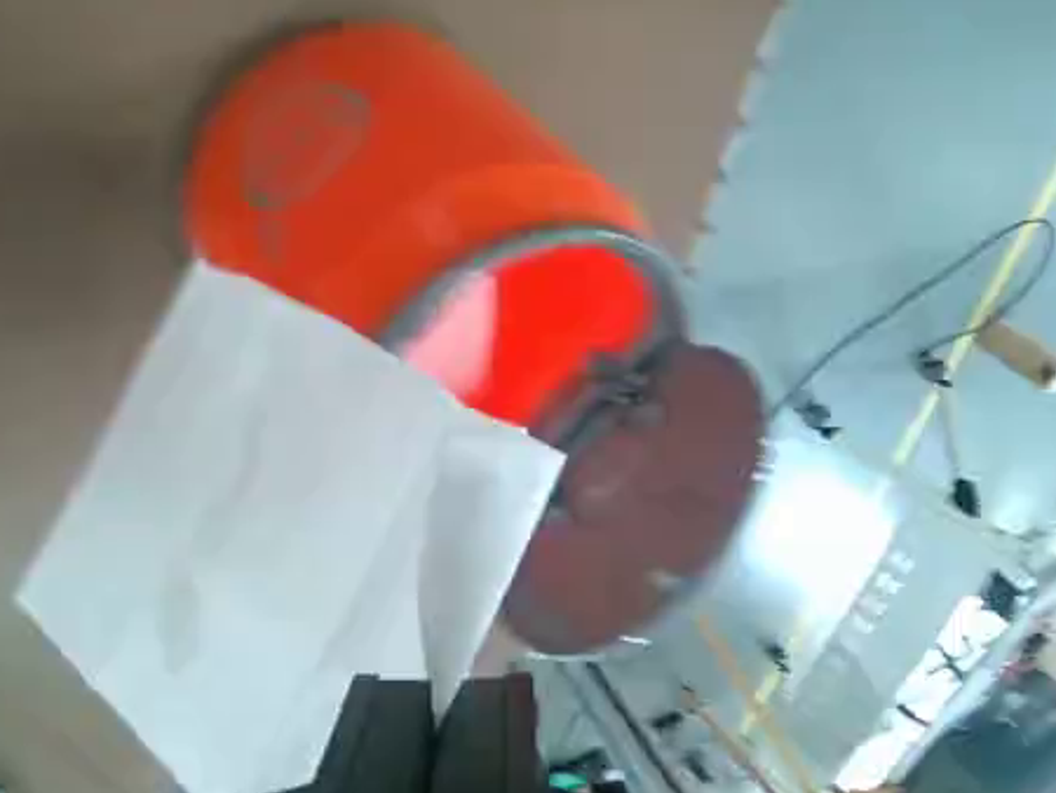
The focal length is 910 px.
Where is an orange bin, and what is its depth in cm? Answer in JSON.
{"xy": [364, 174], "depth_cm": 34.7}
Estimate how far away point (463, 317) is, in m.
0.486
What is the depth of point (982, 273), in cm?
238.6
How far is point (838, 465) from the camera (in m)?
2.576
